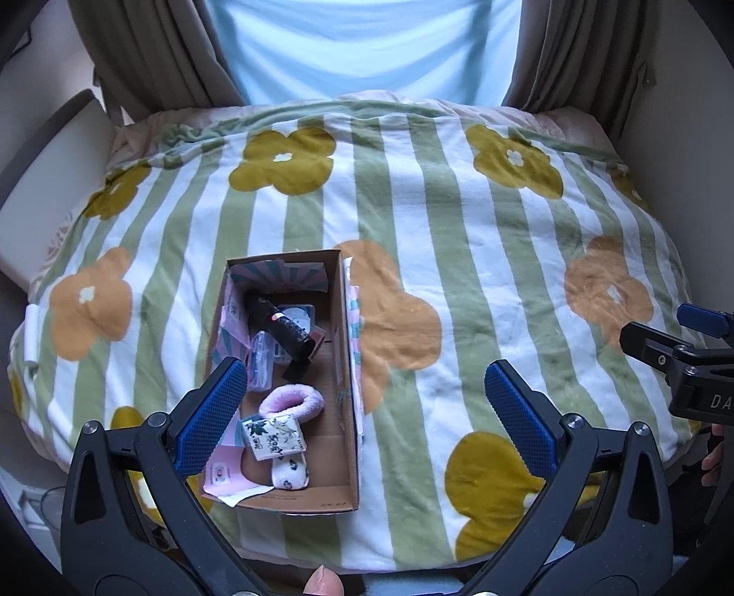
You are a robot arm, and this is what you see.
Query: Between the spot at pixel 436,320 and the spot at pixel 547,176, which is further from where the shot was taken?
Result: the spot at pixel 547,176
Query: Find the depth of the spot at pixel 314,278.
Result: 41.2 cm
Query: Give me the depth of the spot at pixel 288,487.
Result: 26.1 cm
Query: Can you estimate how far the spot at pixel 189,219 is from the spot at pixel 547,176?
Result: 82.4 cm
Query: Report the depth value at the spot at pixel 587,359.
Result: 37.8 cm
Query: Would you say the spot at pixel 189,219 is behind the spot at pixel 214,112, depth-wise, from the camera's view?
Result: no
